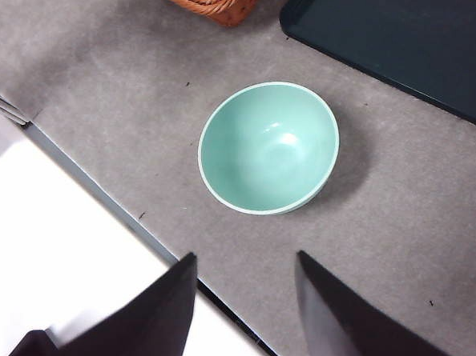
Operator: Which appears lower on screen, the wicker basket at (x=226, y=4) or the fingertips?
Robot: the fingertips
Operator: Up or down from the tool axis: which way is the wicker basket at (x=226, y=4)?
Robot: up
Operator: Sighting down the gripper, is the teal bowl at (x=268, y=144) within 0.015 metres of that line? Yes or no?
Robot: no
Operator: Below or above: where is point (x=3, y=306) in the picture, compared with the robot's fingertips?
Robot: below
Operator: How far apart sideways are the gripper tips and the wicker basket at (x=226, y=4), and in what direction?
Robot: left: 0.7 inches
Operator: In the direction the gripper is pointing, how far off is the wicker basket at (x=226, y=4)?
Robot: 11.5 inches
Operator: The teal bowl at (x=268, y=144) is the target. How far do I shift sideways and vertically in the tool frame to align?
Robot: right: 0.9 inches and down: 1.1 inches
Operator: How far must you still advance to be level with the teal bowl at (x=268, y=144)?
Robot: 9.5 inches
